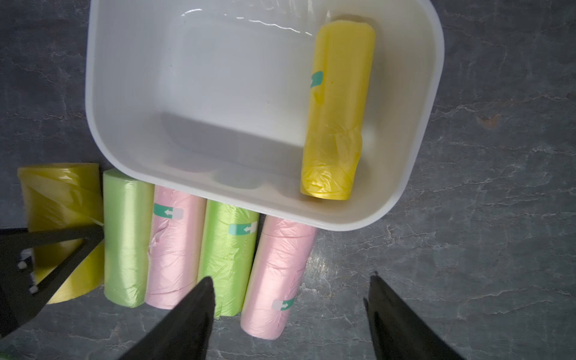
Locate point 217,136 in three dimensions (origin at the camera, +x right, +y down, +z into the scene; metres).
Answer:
(-0.075, -0.039, 0.213)

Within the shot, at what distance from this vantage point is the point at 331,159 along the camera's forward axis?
0.161m

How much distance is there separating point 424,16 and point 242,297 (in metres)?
0.259

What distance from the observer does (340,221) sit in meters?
0.155

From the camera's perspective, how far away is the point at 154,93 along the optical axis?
20.9 centimetres

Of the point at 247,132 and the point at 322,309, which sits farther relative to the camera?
the point at 322,309

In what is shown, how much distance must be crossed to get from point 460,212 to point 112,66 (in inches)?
13.54

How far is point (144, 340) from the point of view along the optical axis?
0.061 meters

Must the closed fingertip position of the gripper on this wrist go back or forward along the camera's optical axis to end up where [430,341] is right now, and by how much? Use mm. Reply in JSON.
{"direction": "back", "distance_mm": 40}

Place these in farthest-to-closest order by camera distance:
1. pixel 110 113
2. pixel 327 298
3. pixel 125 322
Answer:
1. pixel 125 322
2. pixel 327 298
3. pixel 110 113

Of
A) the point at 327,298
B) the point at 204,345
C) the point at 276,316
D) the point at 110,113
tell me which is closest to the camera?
the point at 204,345

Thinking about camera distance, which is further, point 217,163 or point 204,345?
point 217,163

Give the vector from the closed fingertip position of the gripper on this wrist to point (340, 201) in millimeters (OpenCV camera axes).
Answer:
(45, -30, 84)

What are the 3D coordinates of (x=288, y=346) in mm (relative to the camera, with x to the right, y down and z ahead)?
(0, 193, 245)

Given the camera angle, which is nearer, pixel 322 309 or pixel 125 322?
pixel 322 309

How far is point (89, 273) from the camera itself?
0.202 metres

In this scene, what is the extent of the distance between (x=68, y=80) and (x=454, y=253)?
44.8 centimetres

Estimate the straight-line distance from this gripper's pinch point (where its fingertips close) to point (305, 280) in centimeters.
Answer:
15.1

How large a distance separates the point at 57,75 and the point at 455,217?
1.458ft

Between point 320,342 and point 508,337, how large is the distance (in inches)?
8.29

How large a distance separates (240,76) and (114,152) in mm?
124

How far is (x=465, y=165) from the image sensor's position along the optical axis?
0.203 m

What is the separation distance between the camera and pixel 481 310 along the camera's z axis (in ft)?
0.736

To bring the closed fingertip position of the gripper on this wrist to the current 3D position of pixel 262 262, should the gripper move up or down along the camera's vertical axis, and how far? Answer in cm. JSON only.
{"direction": "down", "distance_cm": 2.5}

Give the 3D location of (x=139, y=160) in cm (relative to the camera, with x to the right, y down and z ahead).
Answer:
(-12.4, -1.2, 16.7)

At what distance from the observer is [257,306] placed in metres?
0.192

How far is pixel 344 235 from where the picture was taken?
0.727 ft
